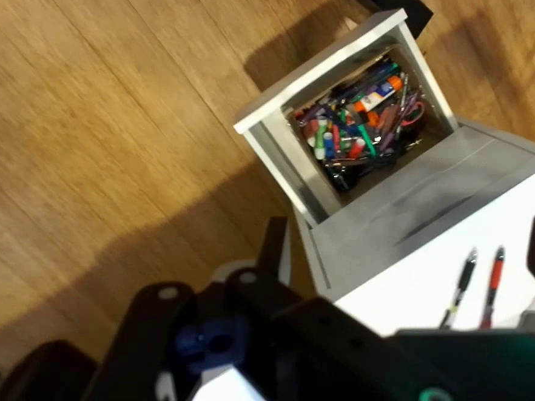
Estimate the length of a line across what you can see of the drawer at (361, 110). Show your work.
True size ~ 32.8 cm
Edges: (271, 173), (427, 66)
Apparent size = sqrt((427 - 271)**2 + (173 - 66)**2) = 189 px
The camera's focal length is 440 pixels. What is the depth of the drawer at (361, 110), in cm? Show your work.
Depth = focal length * true size / apparent size = 440 * 32.8 / 189 = 76.4 cm
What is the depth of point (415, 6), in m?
1.07
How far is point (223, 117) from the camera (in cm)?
117.9
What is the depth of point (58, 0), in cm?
102.7
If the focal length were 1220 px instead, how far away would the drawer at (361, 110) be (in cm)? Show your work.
Depth = focal length * true size / apparent size = 1220 * 32.8 / 189 = 211.7 cm
